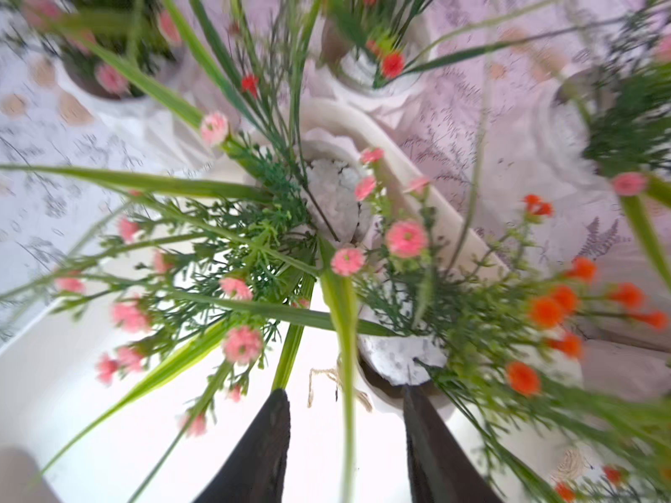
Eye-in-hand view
Q: Is the surface at (587, 128) nearer than 300 millimeters to the camera or not? Yes or no?
A: Yes.
Q: Tell me how far into the scene the surface at (466, 166) sits, measured from the camera. I need it in millimetres. No need to be exact. Tell me briefly.
A: Close to 255 millimeters.
Q: Quick sanity check: the orange-flowered pot seen at (400, 357) more than 95 millimeters out from the camera? Yes or no?
A: Yes.
Q: Camera-to-surface at (271, 395) range? I need it in millimetres. No need to be exact. Tell me briefly.
A: The depth is 91 millimeters.
Q: Distance, the surface at (400, 350) to the orange-flowered pot seen at (400, 357)? I need it in millimetres. No need to be exact. Tell me briefly.
A: About 4 millimeters.
Q: The surface at (79, 217) is how far from the camera? I need it in millimetres. No need to be exact. Tell me briefly.
A: Maybe 242 millimeters.
Q: I'd like the distance from the camera to the surface at (400, 350). I need it in millimetres. No need to be exact. Tell me briefly.
A: Its depth is about 163 millimeters.
